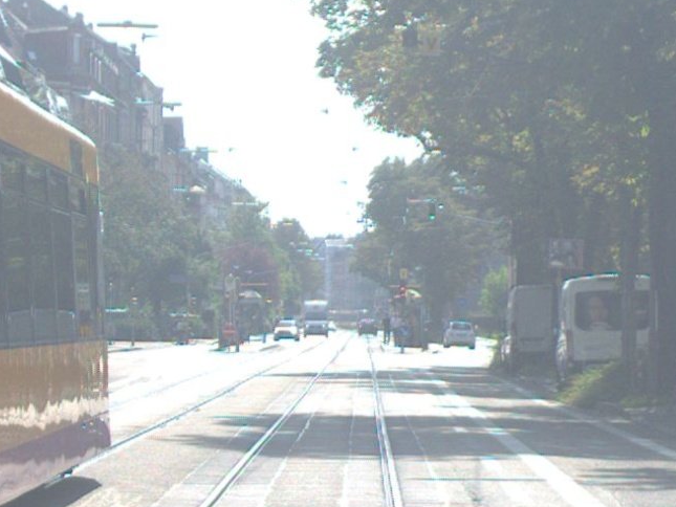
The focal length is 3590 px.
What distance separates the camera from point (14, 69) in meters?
21.9

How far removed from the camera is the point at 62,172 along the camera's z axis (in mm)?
24826

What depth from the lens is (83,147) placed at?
26.1 metres

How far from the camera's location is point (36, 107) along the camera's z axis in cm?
2288
